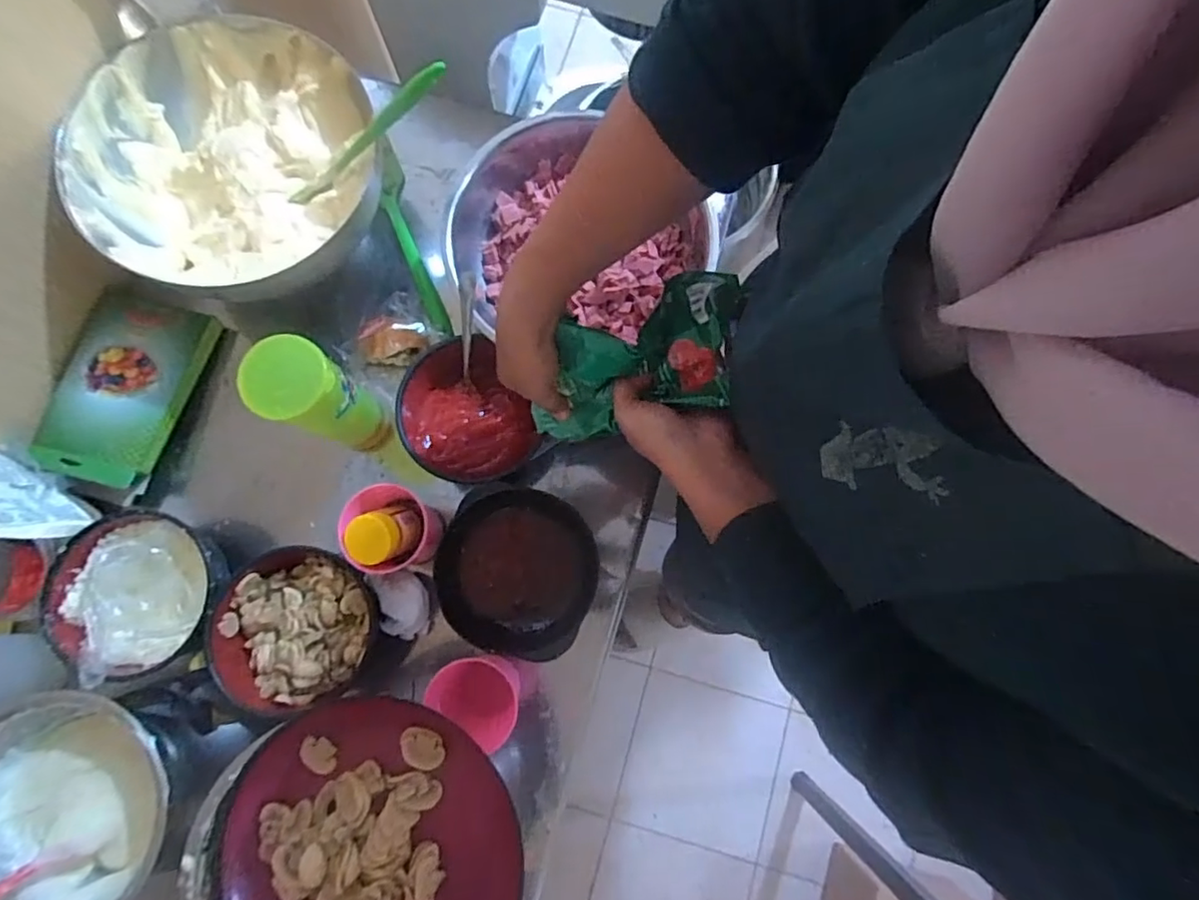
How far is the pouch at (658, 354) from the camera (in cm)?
46.7
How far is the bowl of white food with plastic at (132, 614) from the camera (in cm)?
56.3
